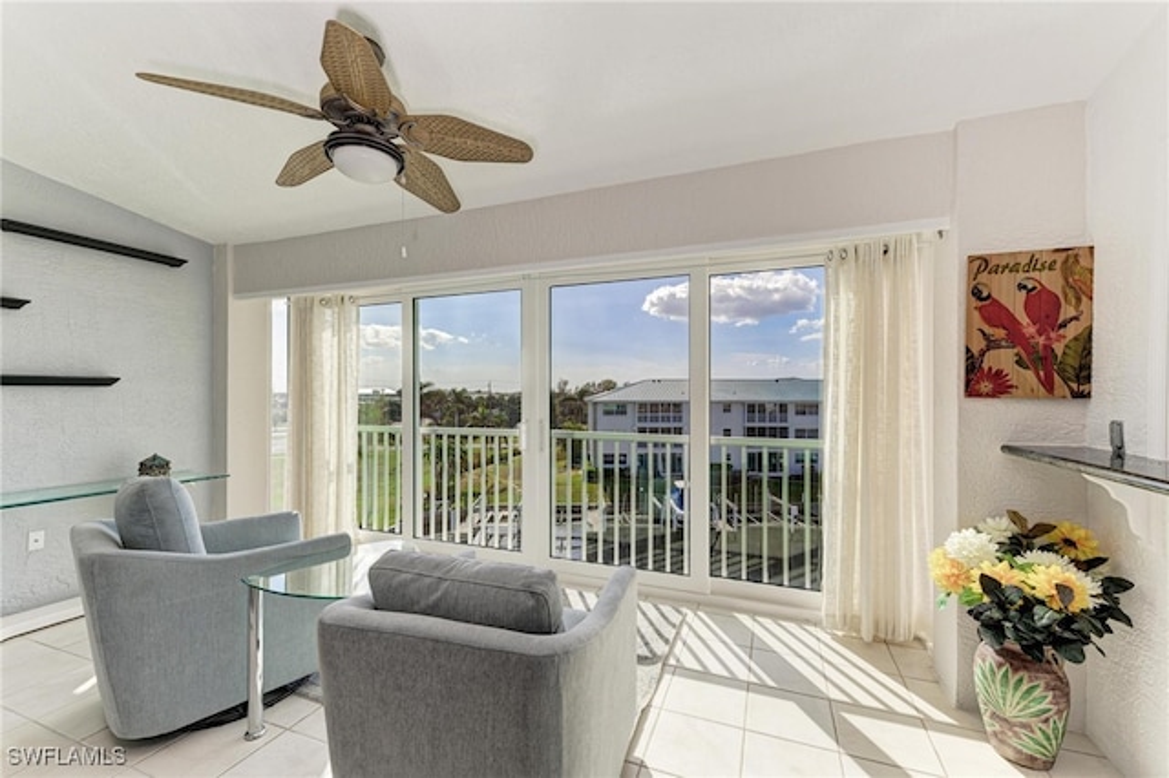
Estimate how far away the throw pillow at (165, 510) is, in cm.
192.3
